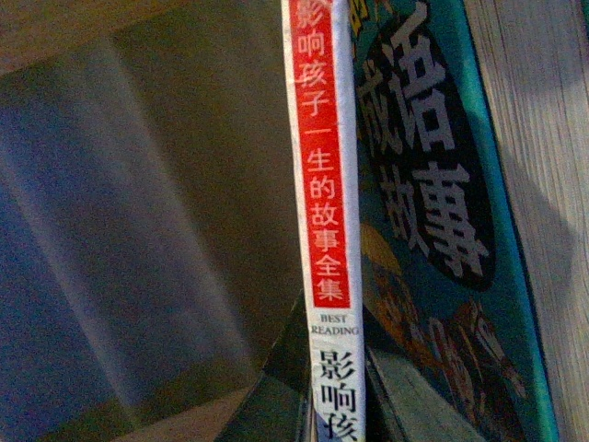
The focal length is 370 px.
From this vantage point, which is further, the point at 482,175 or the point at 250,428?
the point at 482,175

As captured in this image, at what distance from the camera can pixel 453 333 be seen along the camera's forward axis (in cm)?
14.6

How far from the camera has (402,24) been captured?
108 millimetres

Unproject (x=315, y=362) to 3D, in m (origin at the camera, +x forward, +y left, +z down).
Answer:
(0.066, -0.004, 0.024)

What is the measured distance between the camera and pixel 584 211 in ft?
0.303

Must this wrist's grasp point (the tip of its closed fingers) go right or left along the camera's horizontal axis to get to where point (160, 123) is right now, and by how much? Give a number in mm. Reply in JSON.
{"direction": "left", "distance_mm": 153}

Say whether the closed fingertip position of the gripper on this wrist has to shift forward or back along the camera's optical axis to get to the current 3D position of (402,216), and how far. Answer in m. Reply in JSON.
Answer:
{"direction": "forward", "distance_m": 0.056}

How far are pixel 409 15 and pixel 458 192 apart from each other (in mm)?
53

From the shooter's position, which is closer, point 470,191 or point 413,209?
point 470,191

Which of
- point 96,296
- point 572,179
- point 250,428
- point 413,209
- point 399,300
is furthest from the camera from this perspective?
point 96,296

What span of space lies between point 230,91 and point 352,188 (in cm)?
36.7

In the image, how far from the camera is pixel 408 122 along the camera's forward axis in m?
0.125

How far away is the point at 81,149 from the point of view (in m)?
0.393

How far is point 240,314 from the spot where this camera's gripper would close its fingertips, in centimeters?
35.2

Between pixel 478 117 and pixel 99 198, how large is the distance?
405 mm

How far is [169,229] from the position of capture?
41.5 centimetres

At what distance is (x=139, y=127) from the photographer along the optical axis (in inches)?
15.52

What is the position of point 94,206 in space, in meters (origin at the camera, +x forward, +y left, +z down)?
(0.402, 0.220, -0.021)

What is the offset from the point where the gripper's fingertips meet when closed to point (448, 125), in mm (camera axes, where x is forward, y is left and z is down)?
(1, -35, -50)

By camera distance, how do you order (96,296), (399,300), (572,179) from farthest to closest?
1. (96,296)
2. (399,300)
3. (572,179)

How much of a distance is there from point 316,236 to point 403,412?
0.033 meters

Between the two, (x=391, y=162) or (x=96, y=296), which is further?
(x=96, y=296)

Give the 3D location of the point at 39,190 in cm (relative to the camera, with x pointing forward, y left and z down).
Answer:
(39.4, 27.6, -3.9)

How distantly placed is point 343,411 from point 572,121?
0.285 feet

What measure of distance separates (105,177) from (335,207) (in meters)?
0.402

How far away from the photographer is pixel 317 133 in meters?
0.061

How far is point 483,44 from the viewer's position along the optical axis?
0.087 meters
